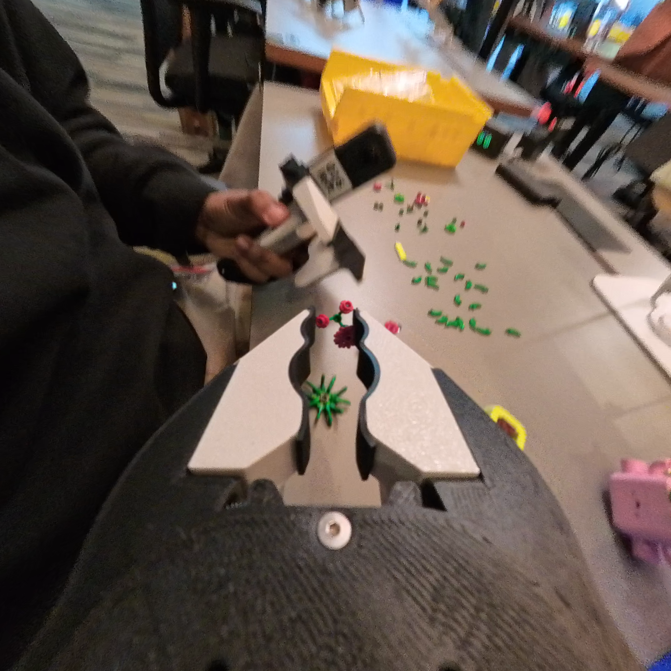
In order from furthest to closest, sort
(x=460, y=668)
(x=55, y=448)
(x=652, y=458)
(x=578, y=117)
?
(x=578, y=117)
(x=652, y=458)
(x=55, y=448)
(x=460, y=668)

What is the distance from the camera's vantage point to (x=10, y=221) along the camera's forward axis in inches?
6.00

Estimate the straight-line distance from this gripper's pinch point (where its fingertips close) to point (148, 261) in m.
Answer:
0.197

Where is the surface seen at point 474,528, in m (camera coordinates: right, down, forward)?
(0.025, 0.034, 0.050)

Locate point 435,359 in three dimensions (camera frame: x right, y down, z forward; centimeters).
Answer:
(10.8, 2.6, 30.5)

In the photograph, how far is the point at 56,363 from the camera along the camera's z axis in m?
0.163

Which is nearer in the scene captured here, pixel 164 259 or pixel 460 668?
pixel 460 668

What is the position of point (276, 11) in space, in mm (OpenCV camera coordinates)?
(-170, -934, 812)

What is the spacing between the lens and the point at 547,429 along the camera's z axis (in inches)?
11.11

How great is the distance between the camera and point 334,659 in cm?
3.7

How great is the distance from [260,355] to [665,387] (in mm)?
504

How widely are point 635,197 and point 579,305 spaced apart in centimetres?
303.2

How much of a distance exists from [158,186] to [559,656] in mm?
361

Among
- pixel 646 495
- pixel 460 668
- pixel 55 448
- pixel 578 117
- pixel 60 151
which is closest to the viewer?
pixel 460 668

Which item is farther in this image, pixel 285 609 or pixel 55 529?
pixel 55 529

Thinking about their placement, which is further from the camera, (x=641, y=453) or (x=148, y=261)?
(x=641, y=453)

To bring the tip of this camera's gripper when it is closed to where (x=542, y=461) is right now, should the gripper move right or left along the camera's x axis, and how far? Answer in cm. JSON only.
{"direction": "right", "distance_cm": 19.2}

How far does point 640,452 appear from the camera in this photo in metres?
0.288

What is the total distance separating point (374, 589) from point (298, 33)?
1.067m

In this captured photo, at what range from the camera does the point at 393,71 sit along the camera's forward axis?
0.595m

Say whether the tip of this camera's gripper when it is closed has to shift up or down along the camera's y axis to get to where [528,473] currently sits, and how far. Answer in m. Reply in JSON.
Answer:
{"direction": "down", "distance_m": 0.045}

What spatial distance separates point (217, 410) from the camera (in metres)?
0.078

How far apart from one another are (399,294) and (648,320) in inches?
15.31

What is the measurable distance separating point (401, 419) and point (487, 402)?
0.257 metres

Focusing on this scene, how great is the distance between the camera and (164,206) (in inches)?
10.76

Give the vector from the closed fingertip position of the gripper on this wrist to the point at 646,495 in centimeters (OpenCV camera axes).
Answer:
(24.6, 14.1, 7.0)

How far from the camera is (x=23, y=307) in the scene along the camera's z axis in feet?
0.470
